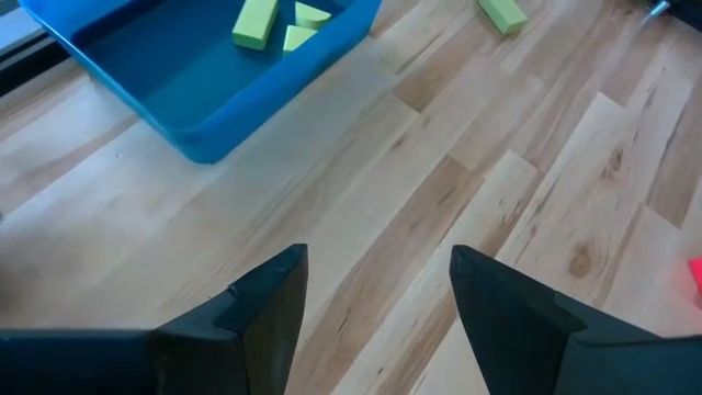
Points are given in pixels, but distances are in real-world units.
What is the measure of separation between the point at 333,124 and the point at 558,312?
0.945ft

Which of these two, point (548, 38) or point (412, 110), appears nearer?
point (412, 110)

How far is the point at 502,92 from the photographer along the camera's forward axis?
376mm

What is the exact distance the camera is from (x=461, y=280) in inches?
3.87

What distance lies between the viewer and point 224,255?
276 millimetres

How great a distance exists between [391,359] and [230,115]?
8.49 inches

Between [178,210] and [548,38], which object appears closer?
[178,210]

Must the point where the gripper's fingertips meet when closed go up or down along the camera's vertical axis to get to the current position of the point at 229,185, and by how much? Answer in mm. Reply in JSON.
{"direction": "up", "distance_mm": 32}

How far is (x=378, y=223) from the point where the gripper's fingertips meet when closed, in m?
0.193

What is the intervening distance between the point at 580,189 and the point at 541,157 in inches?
1.88

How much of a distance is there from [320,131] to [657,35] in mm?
459

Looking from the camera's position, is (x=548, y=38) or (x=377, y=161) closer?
(x=377, y=161)

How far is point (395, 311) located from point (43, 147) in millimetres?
314

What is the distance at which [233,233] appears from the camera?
11.15 inches

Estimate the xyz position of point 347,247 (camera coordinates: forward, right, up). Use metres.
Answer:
(0.291, -0.005, -0.038)

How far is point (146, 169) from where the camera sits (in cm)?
29.2

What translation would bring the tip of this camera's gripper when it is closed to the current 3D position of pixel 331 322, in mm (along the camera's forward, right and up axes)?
(159, -26, -73)

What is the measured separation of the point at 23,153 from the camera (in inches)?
11.14

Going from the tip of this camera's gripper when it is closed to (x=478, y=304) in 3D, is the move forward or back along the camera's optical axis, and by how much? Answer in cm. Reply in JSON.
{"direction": "back", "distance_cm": 2.1}

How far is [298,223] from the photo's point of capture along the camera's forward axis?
0.963ft

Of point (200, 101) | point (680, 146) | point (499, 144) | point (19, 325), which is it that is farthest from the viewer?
point (680, 146)

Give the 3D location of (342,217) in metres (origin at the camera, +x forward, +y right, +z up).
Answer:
(0.300, -0.009, -0.014)

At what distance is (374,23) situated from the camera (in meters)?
0.389

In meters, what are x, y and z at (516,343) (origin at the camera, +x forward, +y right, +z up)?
(0.073, 0.034, -0.030)

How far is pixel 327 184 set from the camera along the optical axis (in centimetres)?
30.9

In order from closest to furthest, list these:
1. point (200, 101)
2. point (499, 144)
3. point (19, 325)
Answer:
1. point (19, 325)
2. point (200, 101)
3. point (499, 144)

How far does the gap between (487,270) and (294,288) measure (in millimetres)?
47
